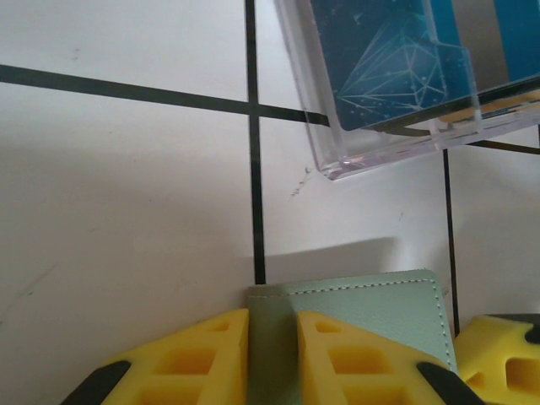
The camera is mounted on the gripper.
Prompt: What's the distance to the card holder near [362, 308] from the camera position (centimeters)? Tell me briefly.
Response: 10.0cm, roughly.

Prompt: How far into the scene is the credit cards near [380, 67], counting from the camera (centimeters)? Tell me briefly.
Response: Estimated at 9.9cm.

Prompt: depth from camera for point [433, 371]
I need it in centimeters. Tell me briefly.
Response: Somewhere near 6.0cm.

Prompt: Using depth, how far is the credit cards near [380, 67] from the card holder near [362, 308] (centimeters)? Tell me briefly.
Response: My estimate is 7.2cm.

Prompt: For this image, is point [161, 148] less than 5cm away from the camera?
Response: No

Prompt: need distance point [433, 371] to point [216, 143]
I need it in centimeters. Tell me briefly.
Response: I'd say 7.6cm.

